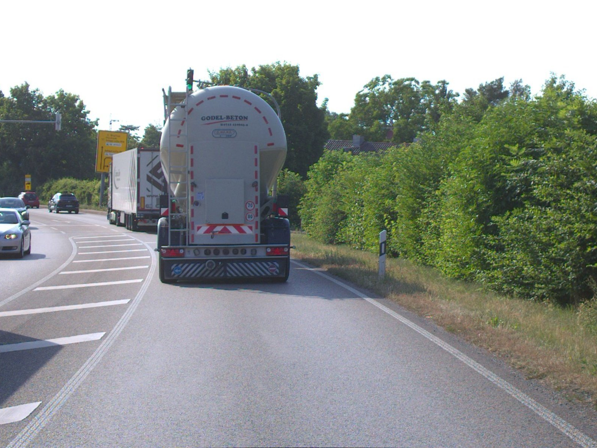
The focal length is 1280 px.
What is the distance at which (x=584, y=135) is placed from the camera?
17.8 metres

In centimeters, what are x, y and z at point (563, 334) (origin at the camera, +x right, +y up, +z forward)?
(312, -129, 1505)

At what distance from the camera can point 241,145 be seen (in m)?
24.0

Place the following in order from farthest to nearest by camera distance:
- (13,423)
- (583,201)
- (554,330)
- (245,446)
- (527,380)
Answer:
(583,201) → (554,330) → (527,380) → (13,423) → (245,446)

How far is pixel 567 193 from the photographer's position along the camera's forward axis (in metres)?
19.4

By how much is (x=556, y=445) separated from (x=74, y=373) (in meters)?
4.91

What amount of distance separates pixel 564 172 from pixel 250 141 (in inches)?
247

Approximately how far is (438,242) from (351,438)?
1997 cm

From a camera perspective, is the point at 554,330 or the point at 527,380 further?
the point at 554,330

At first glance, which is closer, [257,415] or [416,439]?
[416,439]

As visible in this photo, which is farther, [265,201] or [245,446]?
[265,201]

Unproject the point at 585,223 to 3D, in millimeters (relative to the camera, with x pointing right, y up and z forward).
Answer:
(4240, 16, 18907)

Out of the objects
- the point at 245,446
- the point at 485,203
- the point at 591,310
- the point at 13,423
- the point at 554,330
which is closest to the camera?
the point at 245,446

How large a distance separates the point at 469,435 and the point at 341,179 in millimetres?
39886

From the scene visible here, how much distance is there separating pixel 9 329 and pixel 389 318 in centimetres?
496

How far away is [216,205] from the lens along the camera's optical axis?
23.9 metres

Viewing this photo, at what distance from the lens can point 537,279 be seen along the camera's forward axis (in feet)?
69.1

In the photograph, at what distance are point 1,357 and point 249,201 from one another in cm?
1147

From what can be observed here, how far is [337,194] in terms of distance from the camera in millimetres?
48166

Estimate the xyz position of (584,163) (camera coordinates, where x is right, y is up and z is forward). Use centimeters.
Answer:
(430, 90, 1924)

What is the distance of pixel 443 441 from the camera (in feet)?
27.3

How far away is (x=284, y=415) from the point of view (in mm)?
9258

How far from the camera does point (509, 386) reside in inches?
427
